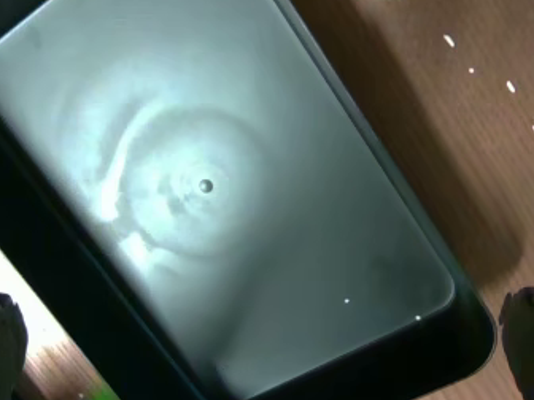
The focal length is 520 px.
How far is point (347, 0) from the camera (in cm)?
24.4
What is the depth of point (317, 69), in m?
0.250
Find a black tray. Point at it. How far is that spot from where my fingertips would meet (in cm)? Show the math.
Where the fingertips would meet: pixel (253, 318), depth ≈ 9.5 cm
Black tray: pixel (242, 270), depth ≈ 28.5 cm
Ahead = object depth - fingertip depth = 28.5 - 9.5 = 19.0 cm
Right of the fingertips ≈ -0.8 cm
Down from the fingertips ≈ 4.0 cm
Total distance = √(ahead² + right² + down²) = √(19.0² + (-0.8)² + 4.0²) = 19.4 cm
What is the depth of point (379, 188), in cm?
26.1
